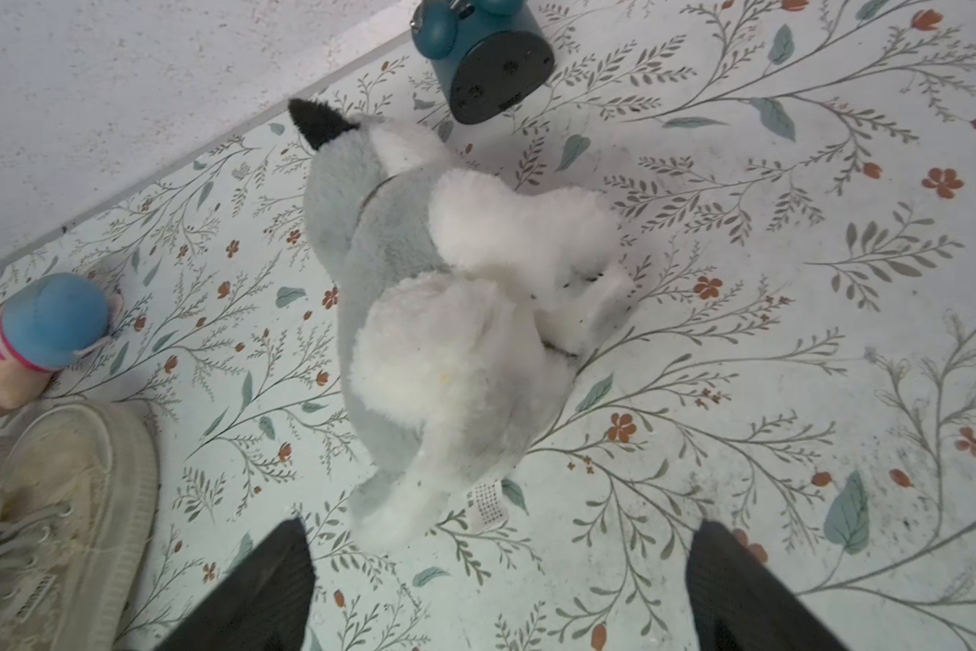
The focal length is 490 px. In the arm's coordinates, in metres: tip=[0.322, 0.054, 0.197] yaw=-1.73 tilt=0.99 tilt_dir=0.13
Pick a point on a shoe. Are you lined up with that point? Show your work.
Shoe: at (45, 565)
Spot straight below the gripper: (645, 543)
Gap right in the picture ≈ -0.368 m
Gap up in the picture ≈ -0.017 m
Picture right, in the arm's axes = (cos(yaw), sin(yaw)) = (cos(-1.73), sin(-1.73)) = (-0.159, -0.987)
Picture up, in the arm's axes = (-sin(yaw), cos(yaw)) = (0.987, -0.159)
Move = gap right × picture right + gap up × picture up = -0.368 × (-0.159, -0.987) + (-0.017) × (0.987, -0.159) = (0.042, 0.366) m
New position = tip + move = (0.322, 0.054) + (0.042, 0.366) = (0.364, 0.420) m
Distance to move = √(0.042² + 0.366²) = 0.368 m
Lined up (within 0.02 m)? 0.368 ≥ 0.02, so no
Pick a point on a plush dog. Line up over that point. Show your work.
Plush dog: at (485, 282)
Spot straight below the gripper: (645, 543)
Gap right in the picture ≈ -0.034 m
Gap up in the picture ≈ 0.089 m
Picture right, in the arm's axes = (cos(yaw), sin(yaw)) = (cos(-1.73), sin(-1.73)) = (-0.159, -0.987)
Picture up, in the arm's axes = (-sin(yaw), cos(yaw)) = (0.987, -0.159)
Move = gap right × picture right + gap up × picture up = -0.034 × (-0.159, -0.987) + 0.089 × (0.987, -0.159) = (0.093, 0.019) m
New position = tip + move = (0.322, 0.054) + (0.093, 0.019) = (0.415, 0.073) m
Distance to move = √(0.093² + 0.019²) = 0.095 m
Lined up before moving (within 0.02 m)? 0.095 ≥ 0.02, so no
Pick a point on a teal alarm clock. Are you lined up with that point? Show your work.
Teal alarm clock: at (474, 32)
Spot straight below the gripper: (645, 543)
Gap right in the picture ≈ -0.064 m
Gap up in the picture ≈ 0.282 m
Picture right, in the arm's axes = (cos(yaw), sin(yaw)) = (cos(-1.73), sin(-1.73)) = (-0.159, -0.987)
Picture up, in the arm's axes = (-sin(yaw), cos(yaw)) = (0.987, -0.159)
Move = gap right × picture right + gap up × picture up = -0.064 × (-0.159, -0.987) + 0.282 × (0.987, -0.159) = (0.289, 0.018) m
New position = tip + move = (0.322, 0.054) + (0.289, 0.018) = (0.611, 0.072) m
Distance to move = √(0.289² + 0.018²) = 0.290 m
Lined up (within 0.02 m)? 0.290 ≥ 0.02, so no
